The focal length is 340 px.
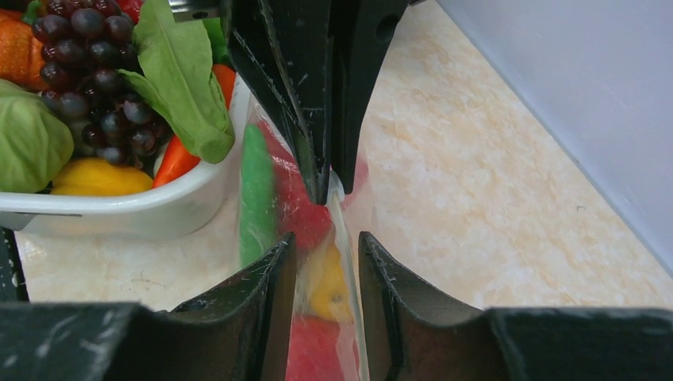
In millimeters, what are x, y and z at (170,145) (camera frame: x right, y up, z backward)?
(-154, 44, -317)

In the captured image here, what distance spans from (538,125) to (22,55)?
64.8cm

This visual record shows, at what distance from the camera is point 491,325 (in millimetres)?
33

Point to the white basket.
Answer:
(119, 214)

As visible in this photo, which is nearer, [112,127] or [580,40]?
[112,127]

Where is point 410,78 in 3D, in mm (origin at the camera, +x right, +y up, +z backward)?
(118, 182, -545)

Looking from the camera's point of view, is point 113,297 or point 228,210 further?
point 228,210

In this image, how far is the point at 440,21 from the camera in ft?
2.063

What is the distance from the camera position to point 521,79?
23.59 inches

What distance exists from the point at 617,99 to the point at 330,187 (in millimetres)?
545

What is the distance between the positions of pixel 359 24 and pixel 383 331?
8.3cm

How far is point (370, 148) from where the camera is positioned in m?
0.469

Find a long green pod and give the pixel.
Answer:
(255,190)

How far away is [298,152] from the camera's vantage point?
0.152 meters

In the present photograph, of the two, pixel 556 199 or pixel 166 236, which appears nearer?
pixel 166 236

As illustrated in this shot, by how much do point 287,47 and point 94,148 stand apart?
0.293 metres

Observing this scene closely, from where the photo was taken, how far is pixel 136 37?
31.2 centimetres

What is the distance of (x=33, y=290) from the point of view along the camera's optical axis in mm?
318

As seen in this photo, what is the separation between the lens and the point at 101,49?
26.3 centimetres
